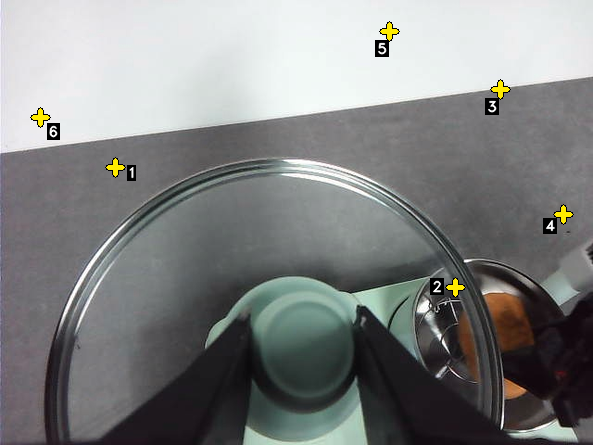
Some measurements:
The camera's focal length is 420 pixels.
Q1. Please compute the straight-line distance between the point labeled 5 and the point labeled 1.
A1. ~420 mm

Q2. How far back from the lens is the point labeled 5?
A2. ~577 mm

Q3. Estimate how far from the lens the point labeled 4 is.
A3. ~646 mm

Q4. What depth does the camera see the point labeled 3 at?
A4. ~762 mm

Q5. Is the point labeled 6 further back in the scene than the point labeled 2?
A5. yes

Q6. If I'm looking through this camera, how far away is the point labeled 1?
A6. ~585 mm

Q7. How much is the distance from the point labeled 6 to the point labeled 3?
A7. ~733 mm

